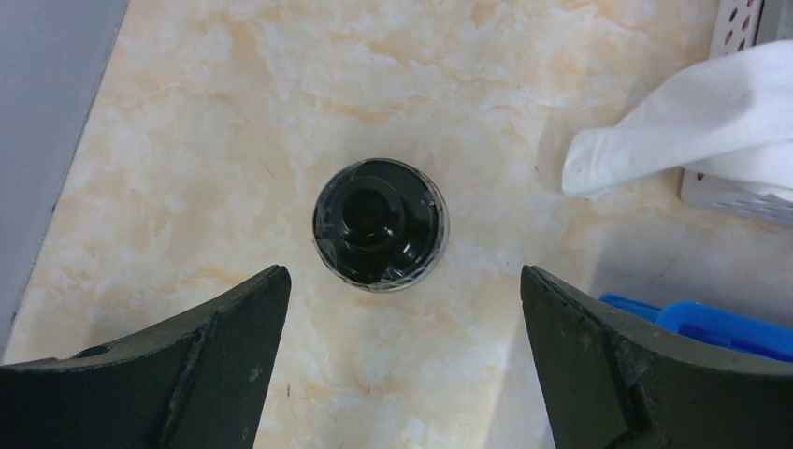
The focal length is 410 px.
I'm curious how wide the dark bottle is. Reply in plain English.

The true width of the dark bottle is 2.3 inches.

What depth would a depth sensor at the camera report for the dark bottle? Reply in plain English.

Along the camera's viewing axis, the dark bottle is 5.5 inches out.

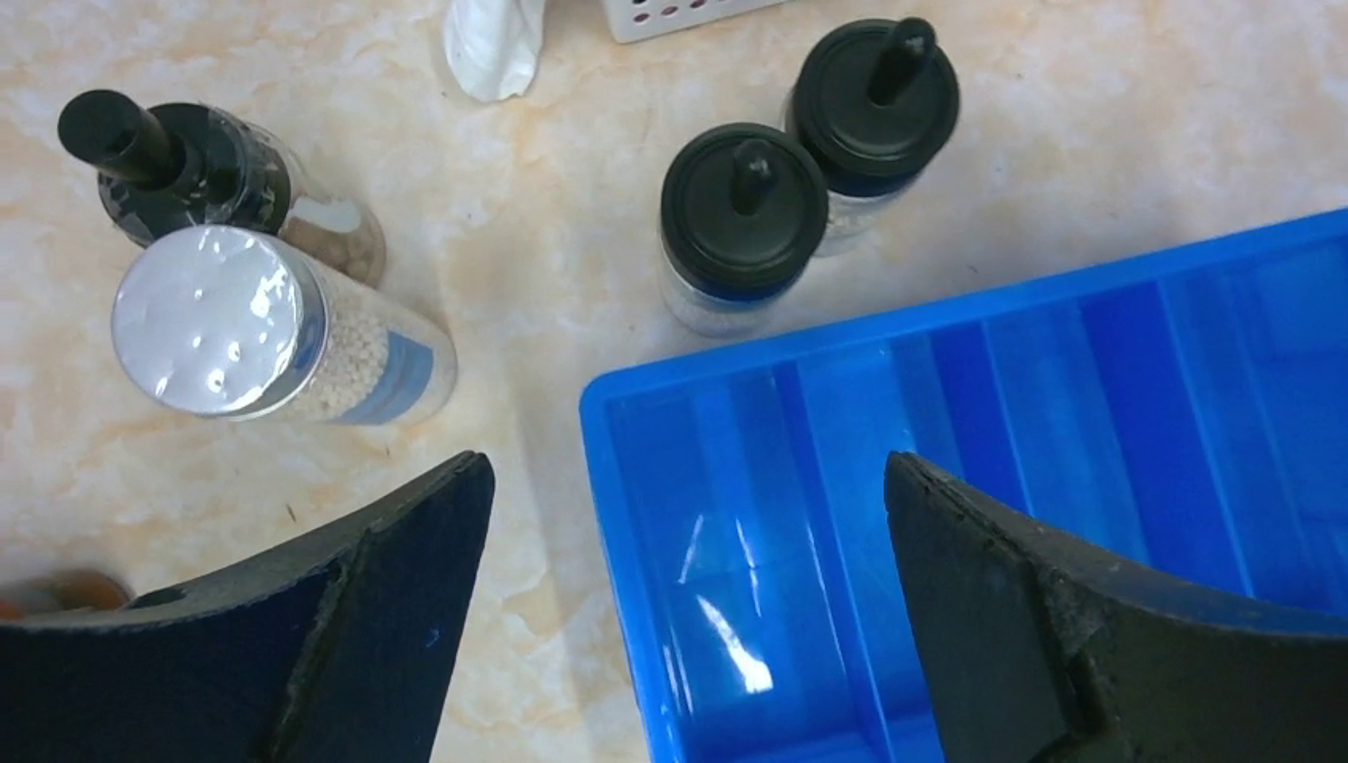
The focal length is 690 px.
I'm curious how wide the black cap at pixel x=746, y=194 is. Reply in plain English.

The true width of the black cap at pixel x=746, y=194 is 2.3 inches.

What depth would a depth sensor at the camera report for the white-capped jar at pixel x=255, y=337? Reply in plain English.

Along the camera's viewing axis, the white-capped jar at pixel x=255, y=337 is 7.8 inches out.

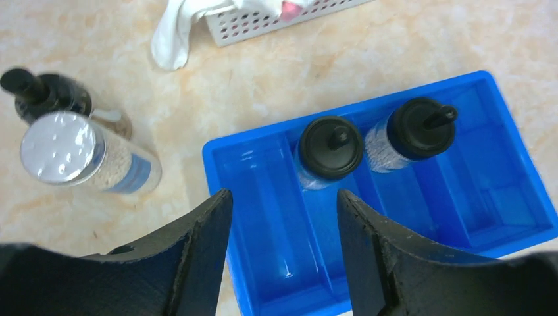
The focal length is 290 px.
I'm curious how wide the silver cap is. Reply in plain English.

The true width of the silver cap is 2.2 inches.

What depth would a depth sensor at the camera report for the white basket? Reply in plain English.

Along the camera's viewing axis, the white basket is 14.5 inches out.

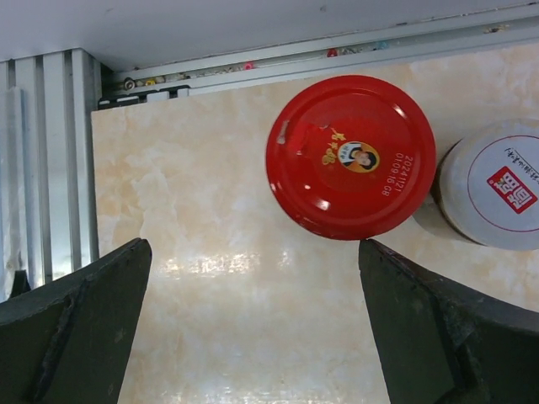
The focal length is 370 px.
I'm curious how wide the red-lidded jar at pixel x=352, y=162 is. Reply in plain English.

The true width of the red-lidded jar at pixel x=352, y=162 is 2.6 inches.

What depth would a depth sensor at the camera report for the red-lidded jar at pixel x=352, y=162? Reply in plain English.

Along the camera's viewing axis, the red-lidded jar at pixel x=352, y=162 is 5.6 inches out.

